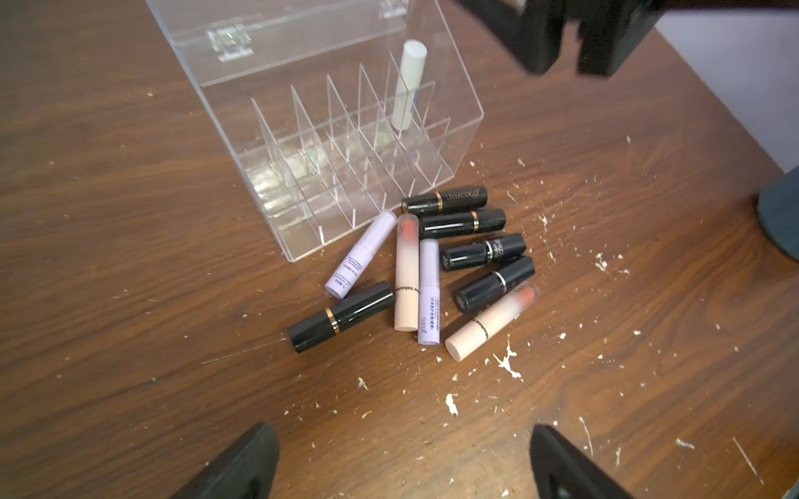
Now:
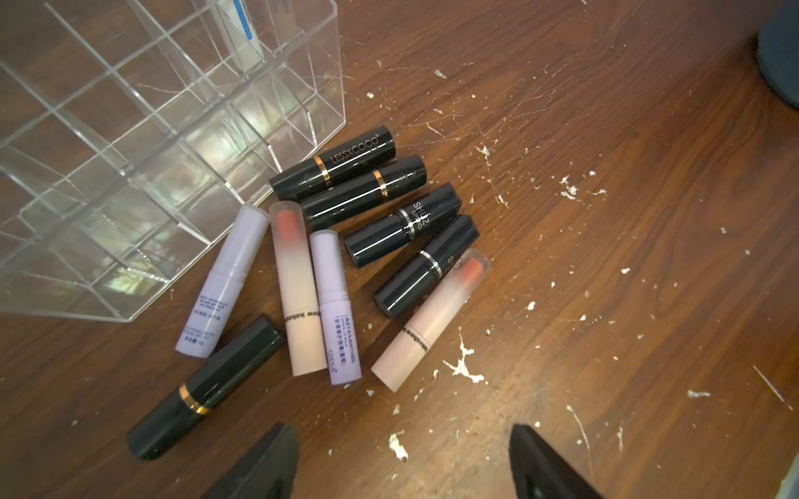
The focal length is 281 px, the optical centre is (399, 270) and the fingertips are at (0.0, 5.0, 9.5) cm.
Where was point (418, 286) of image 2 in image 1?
[488, 294]
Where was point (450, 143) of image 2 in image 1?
[521, 208]
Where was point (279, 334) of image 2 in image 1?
[393, 296]
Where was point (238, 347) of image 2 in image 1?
[367, 295]
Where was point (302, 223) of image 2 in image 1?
[417, 231]
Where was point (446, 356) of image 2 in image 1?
[496, 351]
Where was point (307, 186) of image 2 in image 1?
[426, 209]
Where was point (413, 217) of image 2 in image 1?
[493, 248]
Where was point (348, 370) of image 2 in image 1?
[433, 334]
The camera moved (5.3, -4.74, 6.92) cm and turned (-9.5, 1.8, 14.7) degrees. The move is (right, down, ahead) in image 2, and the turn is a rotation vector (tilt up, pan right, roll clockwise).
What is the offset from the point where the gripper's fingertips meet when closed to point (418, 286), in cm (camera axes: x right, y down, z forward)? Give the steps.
Match in image 1: (488, 294)
Lens distortion: small
Without the rotation = (488, 294) rotated by (9.5, -1.8, -14.7) degrees = (476, 226)
Shift in y = 226 - 286 = -60 px
Pixels from centre = 226 - 270 = -44 px
Depth = (focal length · move down - pixels from centre · move ahead) / shift = (281 · (-4.74) - (-44) · 6.92) / (-60) = (-1331.94 - (-304.48)) / (-60) = -1027.46 / (-60) = 17.1 cm
Right of the camera = (x - centre x) · depth / focal length = (418 - 399) · 17.1 / 281 = 1.2 cm
Down from the camera = (y - centre y) · depth / focal length = (286 - 270) · 17.1 / 281 = 1.0 cm
Offset = (right, down, depth) - fingertips = (1.2, 1.0, 17.1) - (0.0, 5.0, 9.5) = (1.2, -4.0, 7.6) cm
Is that point where the fingertips would close? no
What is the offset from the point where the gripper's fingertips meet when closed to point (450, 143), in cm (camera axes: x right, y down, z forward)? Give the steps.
Match in image 1: (521, 208)
Lens distortion: small
Without the rotation = (521, 208) rotated by (9.5, -1.8, -14.7) degrees = (491, 128)
Shift in x = 491 - 450 = 41 px
Pixels from centre = 491 - 399 = 92 px
Depth = (focal length · move right - pixels from centre · move ahead) / shift = (281 · 5.3 - 92 · 6.92) / 41 = (1489.3 - 636.64) / 41 = 852.66 / 41 = 20.8 cm
Right of the camera ≈ 3.8 cm
Down from the camera ≈ -8.8 cm
Offset = (right, down, depth) - fingertips = (3.8, -8.8, 20.8) - (0.0, 5.0, 9.5) = (3.8, -13.8, 11.3) cm
Is that point where the fingertips would close? no
